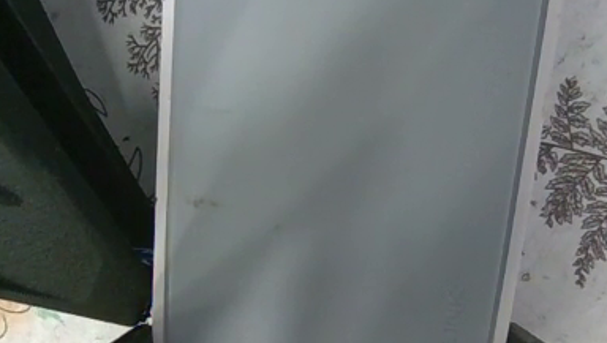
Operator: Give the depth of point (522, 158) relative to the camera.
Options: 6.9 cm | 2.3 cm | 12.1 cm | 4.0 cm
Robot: 12.1 cm
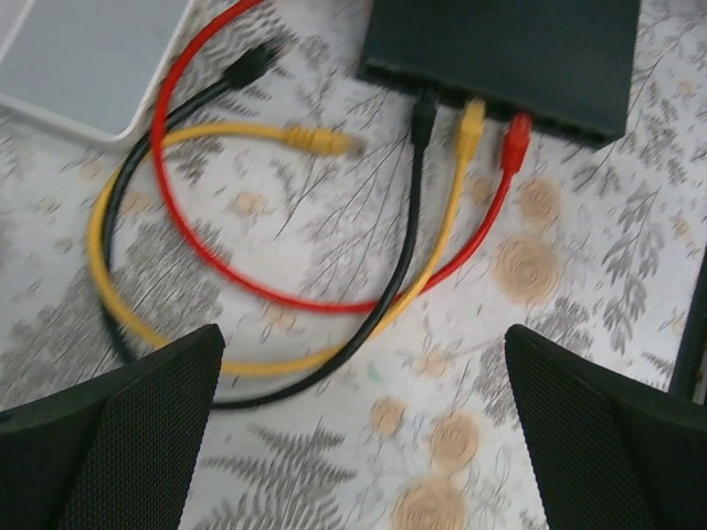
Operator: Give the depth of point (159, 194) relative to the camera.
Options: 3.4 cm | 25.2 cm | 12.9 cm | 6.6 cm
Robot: 25.2 cm
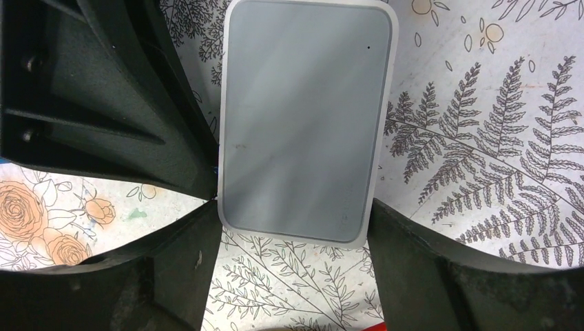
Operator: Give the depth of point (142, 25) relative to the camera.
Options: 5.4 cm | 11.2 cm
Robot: 11.2 cm
